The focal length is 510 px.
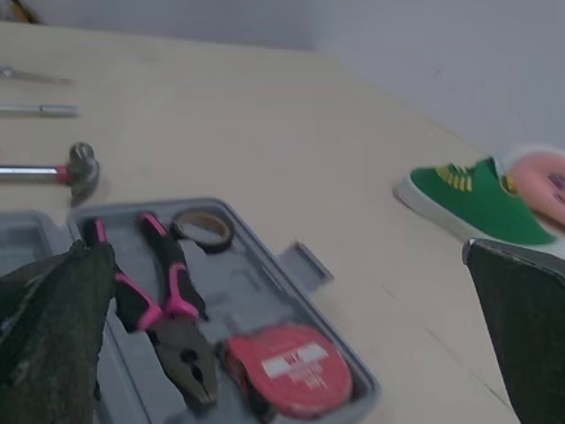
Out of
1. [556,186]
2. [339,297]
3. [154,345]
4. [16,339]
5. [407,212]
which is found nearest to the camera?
[16,339]

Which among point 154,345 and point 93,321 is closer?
point 93,321

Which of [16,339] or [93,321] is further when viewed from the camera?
[93,321]

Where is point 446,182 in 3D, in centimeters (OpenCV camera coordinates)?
(16.1, -2.8, 51.0)

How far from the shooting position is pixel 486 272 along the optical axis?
9.6 cm

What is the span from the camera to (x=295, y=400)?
0.780 feet

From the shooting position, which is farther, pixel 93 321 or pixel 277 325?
pixel 277 325

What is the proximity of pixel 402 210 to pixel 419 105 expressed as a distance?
15.05 inches

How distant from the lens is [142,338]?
24.8cm

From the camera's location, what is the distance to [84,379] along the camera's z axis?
0.262ft

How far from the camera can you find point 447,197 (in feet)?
1.64

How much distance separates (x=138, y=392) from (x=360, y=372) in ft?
0.36

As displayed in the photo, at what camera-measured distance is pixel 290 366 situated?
256 millimetres

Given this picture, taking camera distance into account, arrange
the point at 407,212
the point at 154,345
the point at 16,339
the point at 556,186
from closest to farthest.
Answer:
the point at 16,339, the point at 154,345, the point at 407,212, the point at 556,186

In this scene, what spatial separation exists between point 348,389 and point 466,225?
0.924 feet

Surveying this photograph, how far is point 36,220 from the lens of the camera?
30.3 centimetres

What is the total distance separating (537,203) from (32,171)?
527 millimetres

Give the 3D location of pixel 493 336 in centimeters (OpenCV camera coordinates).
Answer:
(3.8, 2.3, 9.3)

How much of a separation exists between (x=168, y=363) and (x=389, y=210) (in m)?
0.29

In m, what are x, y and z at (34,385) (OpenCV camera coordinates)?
(-0.031, 0.021, 0.061)

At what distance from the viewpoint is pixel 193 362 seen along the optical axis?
0.804 feet

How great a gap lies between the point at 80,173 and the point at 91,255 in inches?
12.30

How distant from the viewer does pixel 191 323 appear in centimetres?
26.8
